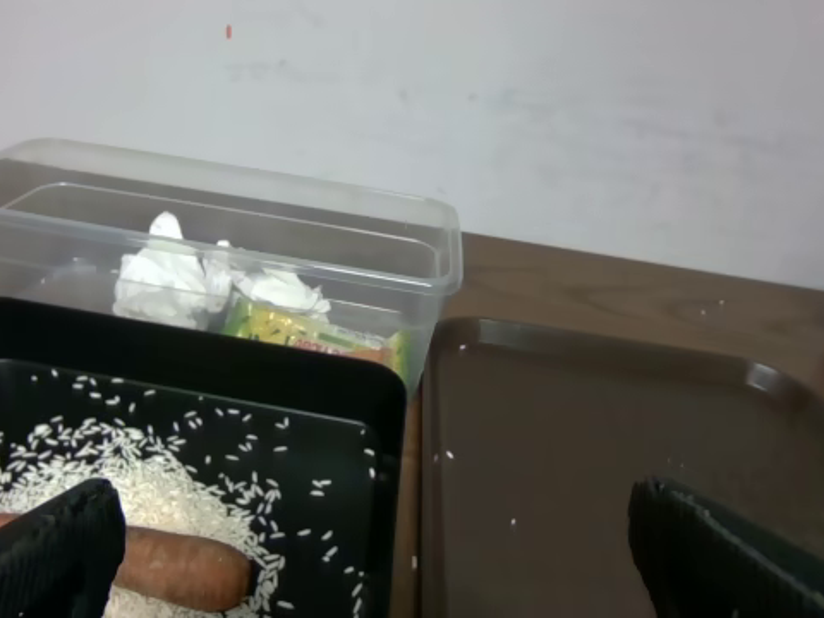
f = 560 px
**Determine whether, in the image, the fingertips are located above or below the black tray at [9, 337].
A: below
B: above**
A

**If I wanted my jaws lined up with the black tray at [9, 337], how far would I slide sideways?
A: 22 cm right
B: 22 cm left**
B

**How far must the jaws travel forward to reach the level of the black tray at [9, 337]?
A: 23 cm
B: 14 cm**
A

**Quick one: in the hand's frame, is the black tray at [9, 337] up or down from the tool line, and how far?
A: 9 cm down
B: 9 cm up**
A

